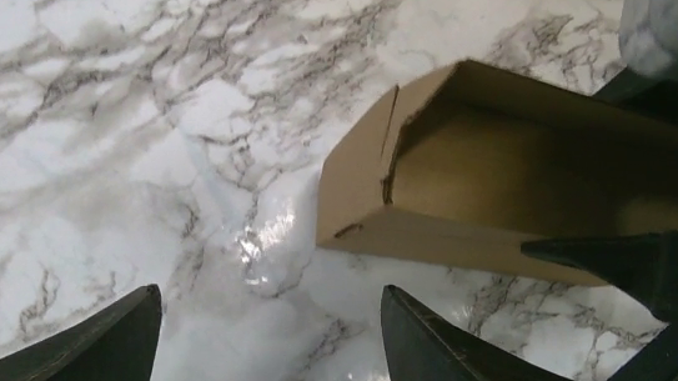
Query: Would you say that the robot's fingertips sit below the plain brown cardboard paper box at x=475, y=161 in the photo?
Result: Yes.
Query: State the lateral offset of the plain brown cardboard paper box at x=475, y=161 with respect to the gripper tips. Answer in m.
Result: Right: 0.077m.
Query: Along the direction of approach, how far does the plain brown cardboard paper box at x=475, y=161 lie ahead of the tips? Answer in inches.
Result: 2.4in.
